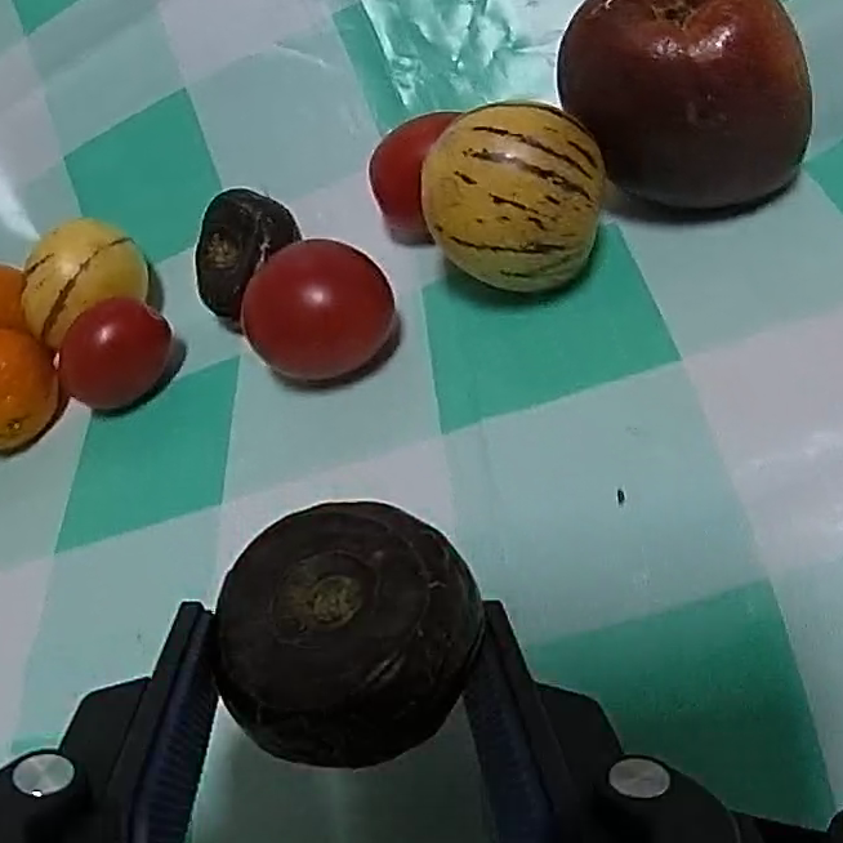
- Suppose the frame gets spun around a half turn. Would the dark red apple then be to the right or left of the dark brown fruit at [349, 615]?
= left
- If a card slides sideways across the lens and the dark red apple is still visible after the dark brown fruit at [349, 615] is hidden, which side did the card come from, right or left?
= left
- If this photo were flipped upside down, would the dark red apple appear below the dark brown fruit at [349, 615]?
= yes
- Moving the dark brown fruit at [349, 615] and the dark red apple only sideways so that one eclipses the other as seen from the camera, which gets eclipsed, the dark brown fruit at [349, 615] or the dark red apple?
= the dark red apple
